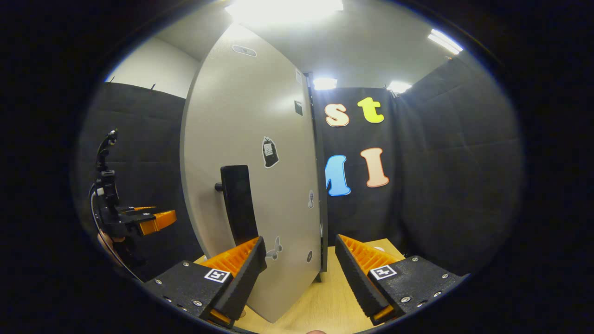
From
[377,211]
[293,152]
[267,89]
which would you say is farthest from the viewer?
[377,211]

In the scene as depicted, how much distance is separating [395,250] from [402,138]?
86.7 centimetres

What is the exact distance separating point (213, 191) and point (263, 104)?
0.168 m

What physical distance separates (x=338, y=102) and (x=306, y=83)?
2.636 feet

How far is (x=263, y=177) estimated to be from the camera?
8.05 inches

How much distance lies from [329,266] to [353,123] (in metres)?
1.064

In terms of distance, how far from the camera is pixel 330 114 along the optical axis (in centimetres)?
106.1

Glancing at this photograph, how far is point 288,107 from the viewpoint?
0.925ft

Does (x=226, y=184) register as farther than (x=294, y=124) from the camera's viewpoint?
No

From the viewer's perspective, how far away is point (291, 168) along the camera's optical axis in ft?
0.917

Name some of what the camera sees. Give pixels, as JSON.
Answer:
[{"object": "door", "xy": [254, 176]}]

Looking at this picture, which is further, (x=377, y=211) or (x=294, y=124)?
(x=377, y=211)

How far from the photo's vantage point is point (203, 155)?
0.123 m

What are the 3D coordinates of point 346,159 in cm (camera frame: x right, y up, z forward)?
(33.4, 8.7, 97.2)

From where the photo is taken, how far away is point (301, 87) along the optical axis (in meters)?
0.353

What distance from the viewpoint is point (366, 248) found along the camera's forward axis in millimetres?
101

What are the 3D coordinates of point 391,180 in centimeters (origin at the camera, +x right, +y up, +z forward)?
(64.7, -7.9, 87.4)

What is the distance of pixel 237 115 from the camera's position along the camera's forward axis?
0.164 metres
